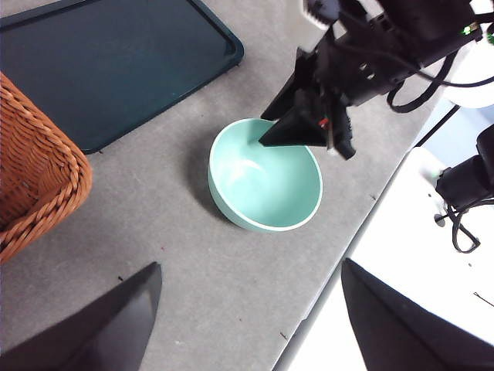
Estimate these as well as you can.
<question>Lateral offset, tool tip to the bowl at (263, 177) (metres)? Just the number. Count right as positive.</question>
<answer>0.011</answer>
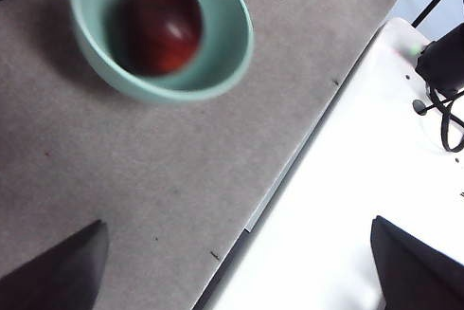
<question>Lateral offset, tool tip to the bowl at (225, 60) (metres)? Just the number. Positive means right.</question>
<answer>-0.013</answer>
